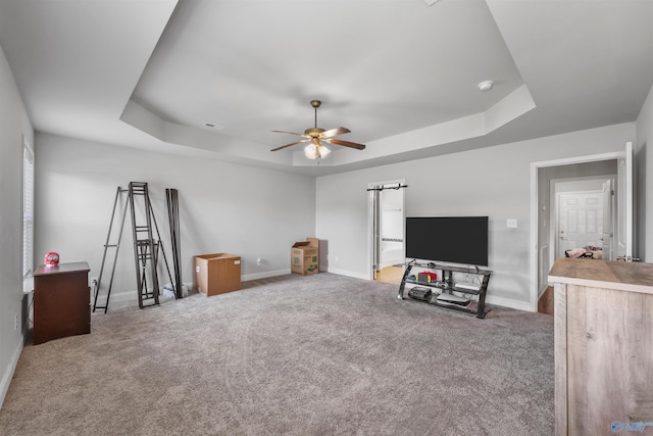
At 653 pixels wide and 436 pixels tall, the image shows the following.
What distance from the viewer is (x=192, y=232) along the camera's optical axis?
5168 millimetres

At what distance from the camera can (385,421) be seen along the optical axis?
1.80 meters

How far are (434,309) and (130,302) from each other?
176 inches

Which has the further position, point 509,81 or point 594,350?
point 509,81

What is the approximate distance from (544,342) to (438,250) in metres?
1.87

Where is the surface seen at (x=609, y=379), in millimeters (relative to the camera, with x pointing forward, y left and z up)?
(1192, -1179, -671)

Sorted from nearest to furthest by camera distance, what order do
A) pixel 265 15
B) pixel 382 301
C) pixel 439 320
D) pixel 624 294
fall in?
pixel 624 294 → pixel 265 15 → pixel 439 320 → pixel 382 301

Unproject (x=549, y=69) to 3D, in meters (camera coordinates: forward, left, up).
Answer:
(2.18, -1.69, 1.12)

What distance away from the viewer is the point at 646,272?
1362 mm

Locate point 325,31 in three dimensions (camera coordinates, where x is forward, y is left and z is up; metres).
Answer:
(2.16, 0.00, 1.41)

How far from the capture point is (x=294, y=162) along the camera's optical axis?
5926 mm

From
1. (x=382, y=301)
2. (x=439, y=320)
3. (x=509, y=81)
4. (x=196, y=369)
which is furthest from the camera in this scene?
(x=382, y=301)

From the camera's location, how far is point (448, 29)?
2125mm

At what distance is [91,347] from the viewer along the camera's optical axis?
2.81 metres

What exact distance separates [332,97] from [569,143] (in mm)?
3167

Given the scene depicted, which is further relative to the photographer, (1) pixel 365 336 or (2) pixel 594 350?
(1) pixel 365 336

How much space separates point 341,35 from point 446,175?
11.1ft

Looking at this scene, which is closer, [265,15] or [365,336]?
[265,15]

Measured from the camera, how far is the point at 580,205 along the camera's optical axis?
7.20m

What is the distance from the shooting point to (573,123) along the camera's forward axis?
11.0 ft

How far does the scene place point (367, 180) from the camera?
606cm

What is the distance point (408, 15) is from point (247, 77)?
1.63m

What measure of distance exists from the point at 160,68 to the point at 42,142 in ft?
8.32
